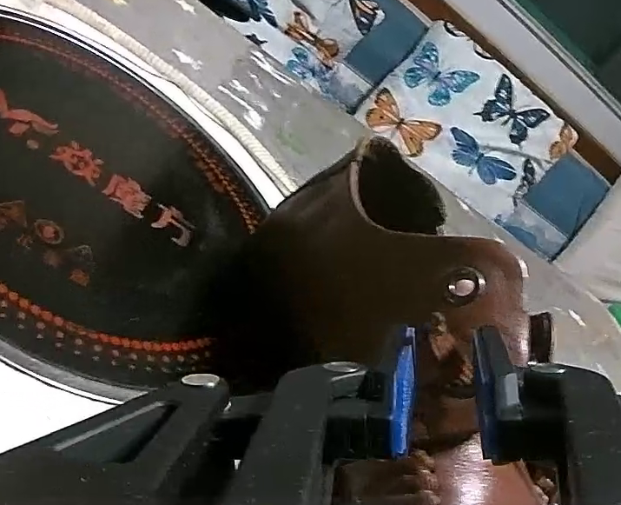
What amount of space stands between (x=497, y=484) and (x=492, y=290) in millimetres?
56

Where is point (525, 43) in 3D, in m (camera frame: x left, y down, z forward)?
(-0.899, -0.887, 2.537)

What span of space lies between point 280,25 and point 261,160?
1409mm

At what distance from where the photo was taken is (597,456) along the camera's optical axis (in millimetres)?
69

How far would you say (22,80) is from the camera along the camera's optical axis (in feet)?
0.92

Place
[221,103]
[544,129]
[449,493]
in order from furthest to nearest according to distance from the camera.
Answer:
[544,129] > [221,103] > [449,493]

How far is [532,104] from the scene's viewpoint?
1.92m

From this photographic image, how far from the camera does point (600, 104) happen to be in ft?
8.79

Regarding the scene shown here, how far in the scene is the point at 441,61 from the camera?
1846 millimetres

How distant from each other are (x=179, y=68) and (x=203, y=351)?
0.24 metres

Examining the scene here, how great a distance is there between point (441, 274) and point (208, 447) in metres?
0.12

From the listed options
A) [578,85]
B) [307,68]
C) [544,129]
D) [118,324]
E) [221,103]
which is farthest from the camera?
[578,85]

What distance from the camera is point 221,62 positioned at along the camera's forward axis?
47.8 cm

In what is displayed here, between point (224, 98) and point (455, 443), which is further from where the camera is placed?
point (224, 98)

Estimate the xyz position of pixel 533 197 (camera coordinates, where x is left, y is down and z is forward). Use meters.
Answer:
(-0.765, -0.183, 2.126)

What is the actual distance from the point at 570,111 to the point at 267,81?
2.51 metres

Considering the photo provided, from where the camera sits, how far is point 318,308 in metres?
0.23

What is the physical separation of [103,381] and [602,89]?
9.608 ft

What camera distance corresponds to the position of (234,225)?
12.91 inches

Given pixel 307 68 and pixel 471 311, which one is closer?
pixel 471 311

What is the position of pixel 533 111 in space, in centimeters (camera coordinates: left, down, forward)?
(-70.1, -44.3, 192.1)

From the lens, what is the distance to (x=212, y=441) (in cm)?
8.5
